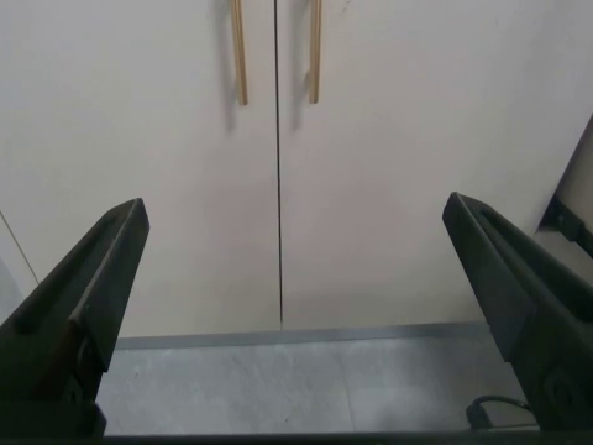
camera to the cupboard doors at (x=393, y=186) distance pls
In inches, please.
22.9 inches from the camera.

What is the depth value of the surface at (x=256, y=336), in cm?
Looks like 82.3 centimetres.

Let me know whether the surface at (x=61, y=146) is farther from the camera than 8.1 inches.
Yes

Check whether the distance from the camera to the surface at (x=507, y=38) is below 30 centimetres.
No

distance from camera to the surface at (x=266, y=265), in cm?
65.3 centimetres.

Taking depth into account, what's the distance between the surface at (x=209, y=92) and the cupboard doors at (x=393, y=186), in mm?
Close to 283 millimetres.

